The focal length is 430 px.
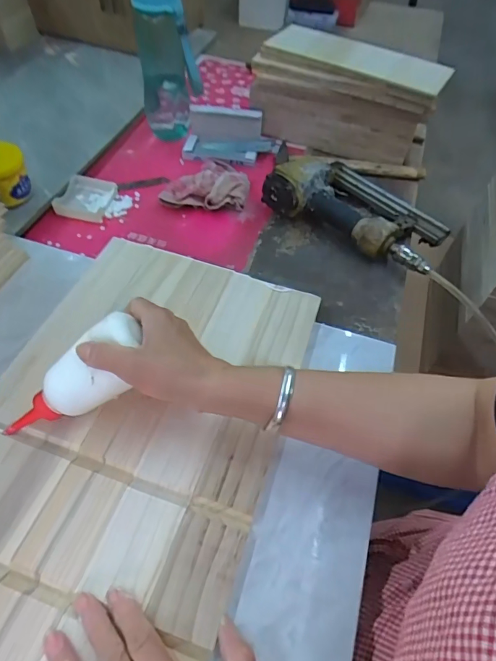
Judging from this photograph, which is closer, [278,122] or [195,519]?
[195,519]

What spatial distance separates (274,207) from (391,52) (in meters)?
0.35

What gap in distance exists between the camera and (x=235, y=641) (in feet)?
1.02

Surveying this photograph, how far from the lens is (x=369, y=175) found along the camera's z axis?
71.2cm

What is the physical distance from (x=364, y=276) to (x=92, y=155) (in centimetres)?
49.6

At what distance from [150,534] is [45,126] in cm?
69.0

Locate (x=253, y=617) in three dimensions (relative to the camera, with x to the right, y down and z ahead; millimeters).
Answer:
(4, 222, 332)

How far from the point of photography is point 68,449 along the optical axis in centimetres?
39.9

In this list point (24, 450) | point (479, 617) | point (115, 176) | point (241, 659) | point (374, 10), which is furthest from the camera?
point (374, 10)

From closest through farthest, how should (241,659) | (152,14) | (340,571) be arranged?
(241,659) < (340,571) < (152,14)

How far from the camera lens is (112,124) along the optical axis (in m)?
0.76

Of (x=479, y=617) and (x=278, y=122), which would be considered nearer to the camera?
(x=479, y=617)

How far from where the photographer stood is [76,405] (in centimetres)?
38.1

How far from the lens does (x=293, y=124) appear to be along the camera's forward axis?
75.3 cm

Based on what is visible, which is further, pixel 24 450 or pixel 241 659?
pixel 24 450

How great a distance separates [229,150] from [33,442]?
1.839 ft

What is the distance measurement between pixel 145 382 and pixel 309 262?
1.053 ft

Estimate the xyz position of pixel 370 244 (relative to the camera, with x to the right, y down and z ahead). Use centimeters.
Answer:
(16.3, -11.5, 57.2)

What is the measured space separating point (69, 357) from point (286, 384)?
7.47 inches

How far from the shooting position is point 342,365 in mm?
491

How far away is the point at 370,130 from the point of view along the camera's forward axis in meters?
0.71

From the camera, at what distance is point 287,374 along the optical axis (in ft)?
1.18

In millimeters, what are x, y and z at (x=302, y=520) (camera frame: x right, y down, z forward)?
(48, 168, 381)
